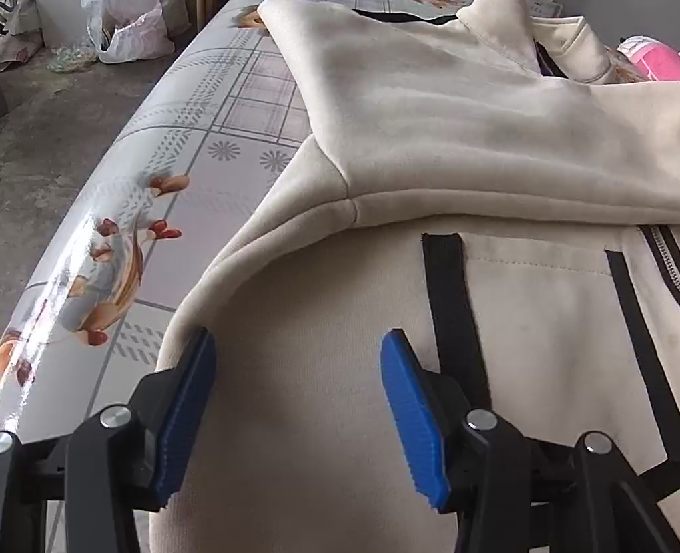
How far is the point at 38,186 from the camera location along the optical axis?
2.384 ft

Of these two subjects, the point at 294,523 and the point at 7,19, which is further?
the point at 7,19

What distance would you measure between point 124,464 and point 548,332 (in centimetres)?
14.6

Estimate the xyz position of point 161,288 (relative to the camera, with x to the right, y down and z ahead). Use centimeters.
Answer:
(-6.2, 0.5, 13.4)

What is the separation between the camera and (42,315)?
0.122 meters

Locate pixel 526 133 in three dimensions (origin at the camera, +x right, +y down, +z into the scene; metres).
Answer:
(0.101, -0.073, 0.193)

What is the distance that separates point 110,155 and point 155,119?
0.031m

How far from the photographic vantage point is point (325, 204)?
144mm

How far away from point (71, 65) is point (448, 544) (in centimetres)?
147.2

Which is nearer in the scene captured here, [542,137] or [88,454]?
[88,454]

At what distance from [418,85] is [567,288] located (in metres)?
0.128

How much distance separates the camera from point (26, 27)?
0.944 metres

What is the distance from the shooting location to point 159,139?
0.178m

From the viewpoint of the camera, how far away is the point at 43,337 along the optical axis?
116 millimetres

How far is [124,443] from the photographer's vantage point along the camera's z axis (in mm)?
68

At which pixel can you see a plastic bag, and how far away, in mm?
[121, 22], 981 mm

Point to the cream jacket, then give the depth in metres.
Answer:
(325, 494), 0.105 metres

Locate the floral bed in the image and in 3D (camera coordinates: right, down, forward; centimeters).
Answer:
(184,138), at (-7.4, -6.6, 18.0)

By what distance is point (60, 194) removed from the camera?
0.728 metres

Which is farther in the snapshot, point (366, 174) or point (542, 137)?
point (542, 137)
